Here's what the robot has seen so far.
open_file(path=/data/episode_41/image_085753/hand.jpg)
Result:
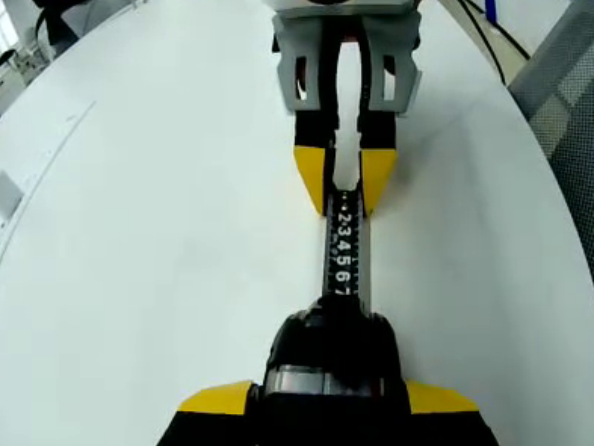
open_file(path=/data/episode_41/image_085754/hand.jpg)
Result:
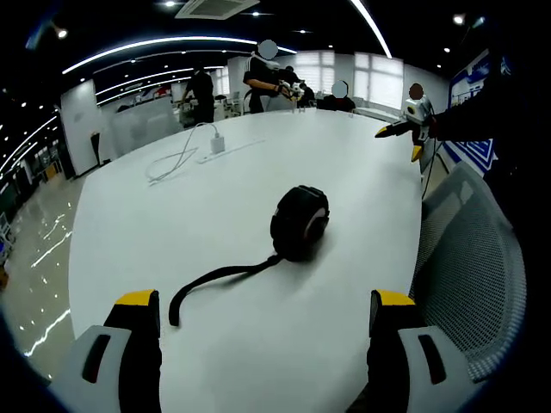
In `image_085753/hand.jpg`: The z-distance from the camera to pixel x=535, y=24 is 151.6 cm.
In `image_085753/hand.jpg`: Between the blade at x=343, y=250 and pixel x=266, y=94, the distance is 21.1 cm.
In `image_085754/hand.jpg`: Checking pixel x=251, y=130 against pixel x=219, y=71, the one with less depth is pixel x=251, y=130.
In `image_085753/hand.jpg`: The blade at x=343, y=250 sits 19.1 cm from the camera.
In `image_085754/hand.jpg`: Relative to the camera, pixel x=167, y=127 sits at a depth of 92.1 cm.
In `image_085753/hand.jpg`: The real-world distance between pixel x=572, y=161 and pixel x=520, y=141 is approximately 5.9 cm.
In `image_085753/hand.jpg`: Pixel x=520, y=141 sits 23.5 cm from the camera.
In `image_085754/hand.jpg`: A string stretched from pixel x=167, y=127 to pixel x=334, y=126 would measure 102.3 cm.
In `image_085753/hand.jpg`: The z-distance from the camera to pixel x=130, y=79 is 43.0 cm.
